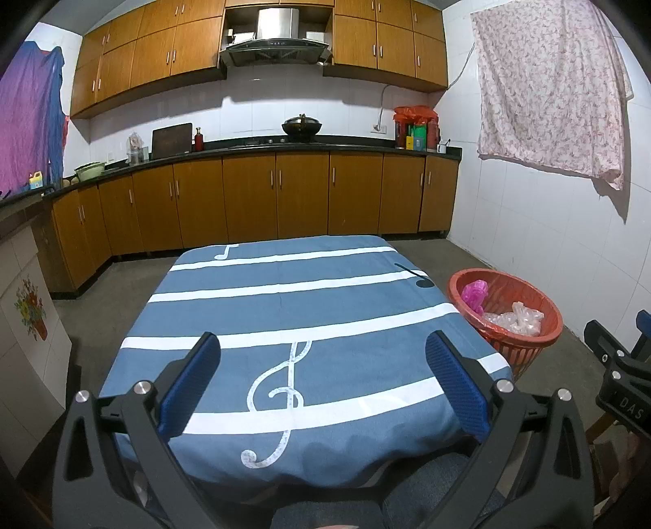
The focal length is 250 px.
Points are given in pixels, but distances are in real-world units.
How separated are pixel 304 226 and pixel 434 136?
5.011 ft

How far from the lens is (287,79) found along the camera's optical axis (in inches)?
69.56

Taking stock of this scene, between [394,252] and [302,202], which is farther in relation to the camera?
[302,202]

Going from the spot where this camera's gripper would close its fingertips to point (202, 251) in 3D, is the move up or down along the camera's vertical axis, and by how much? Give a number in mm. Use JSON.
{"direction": "up", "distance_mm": 76}

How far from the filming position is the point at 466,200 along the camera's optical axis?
185.2 centimetres

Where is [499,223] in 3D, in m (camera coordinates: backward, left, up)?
(-1.511, -1.288, 0.320)

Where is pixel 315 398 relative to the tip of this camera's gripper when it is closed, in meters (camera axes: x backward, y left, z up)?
(-0.113, 0.011, -0.107)

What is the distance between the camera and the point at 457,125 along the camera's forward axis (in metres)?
1.745

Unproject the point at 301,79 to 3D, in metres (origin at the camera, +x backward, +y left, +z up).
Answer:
(-1.794, 0.220, 1.699)

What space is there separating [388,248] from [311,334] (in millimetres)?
370

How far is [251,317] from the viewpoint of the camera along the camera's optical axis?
1.215 feet

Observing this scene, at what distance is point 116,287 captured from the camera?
1323 mm

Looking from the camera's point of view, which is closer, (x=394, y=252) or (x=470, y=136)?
(x=394, y=252)

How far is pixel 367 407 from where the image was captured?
231 mm

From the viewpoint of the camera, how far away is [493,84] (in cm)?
117.5

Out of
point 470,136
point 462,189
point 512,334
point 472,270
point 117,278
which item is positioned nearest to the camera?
point 512,334

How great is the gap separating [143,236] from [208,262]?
156.9cm

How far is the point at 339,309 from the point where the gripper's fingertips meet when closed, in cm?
26.6

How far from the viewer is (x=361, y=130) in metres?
2.114

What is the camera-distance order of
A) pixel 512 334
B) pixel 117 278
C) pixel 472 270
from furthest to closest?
pixel 117 278, pixel 472 270, pixel 512 334

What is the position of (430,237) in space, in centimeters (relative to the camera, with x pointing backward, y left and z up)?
(-220.8, -98.6, 28.1)

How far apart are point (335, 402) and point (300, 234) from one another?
170.0 cm

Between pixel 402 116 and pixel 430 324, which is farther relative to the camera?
pixel 402 116

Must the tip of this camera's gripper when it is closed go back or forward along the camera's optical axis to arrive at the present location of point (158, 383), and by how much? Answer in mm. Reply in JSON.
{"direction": "back", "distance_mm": 64}

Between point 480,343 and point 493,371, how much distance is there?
5.6 centimetres

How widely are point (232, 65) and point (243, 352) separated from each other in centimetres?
239.7

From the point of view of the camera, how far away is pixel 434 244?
6.762ft
